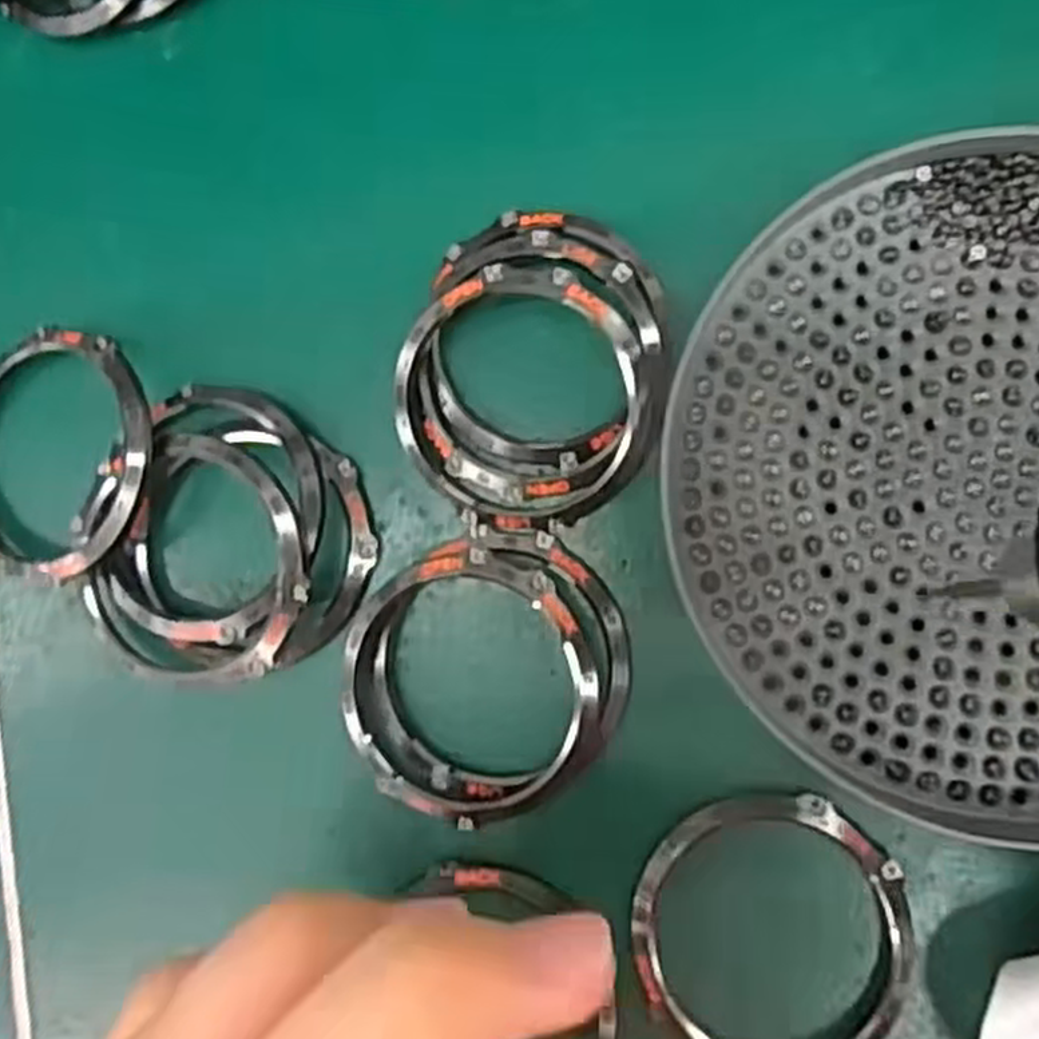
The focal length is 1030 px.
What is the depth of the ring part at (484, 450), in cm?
18.8
